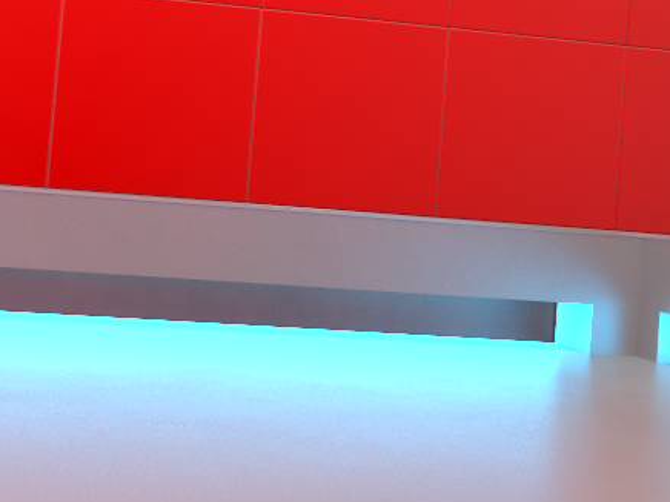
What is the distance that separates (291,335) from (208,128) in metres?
0.89

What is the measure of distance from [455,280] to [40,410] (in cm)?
129

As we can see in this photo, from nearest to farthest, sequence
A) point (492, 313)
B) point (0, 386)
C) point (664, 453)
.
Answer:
point (664, 453) → point (0, 386) → point (492, 313)

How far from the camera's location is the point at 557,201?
3.63 metres

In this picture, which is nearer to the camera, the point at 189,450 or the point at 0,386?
the point at 189,450

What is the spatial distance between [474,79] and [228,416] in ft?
6.81

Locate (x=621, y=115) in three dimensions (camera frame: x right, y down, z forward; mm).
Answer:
(773, -365, 3666)

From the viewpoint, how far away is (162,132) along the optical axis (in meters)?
3.40

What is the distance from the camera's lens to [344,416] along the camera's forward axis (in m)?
1.73

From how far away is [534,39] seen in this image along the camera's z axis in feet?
11.8

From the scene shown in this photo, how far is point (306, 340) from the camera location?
2.65 m

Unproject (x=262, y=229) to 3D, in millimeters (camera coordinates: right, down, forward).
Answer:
(-142, -43, 2660)

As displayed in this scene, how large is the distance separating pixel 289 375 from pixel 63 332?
1.79ft

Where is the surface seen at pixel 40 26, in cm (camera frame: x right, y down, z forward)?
(-73, -55, 333)

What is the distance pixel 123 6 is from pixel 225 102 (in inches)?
13.7

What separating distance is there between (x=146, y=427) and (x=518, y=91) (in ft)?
7.40

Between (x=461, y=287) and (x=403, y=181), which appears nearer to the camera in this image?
(x=461, y=287)

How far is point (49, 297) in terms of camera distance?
2777mm

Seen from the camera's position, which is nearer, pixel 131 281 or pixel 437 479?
pixel 437 479

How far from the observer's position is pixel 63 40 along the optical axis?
3340 mm

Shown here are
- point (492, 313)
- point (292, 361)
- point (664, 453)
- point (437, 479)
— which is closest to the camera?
point (437, 479)

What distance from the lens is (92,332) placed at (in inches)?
97.9

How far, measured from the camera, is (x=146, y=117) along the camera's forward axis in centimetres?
339
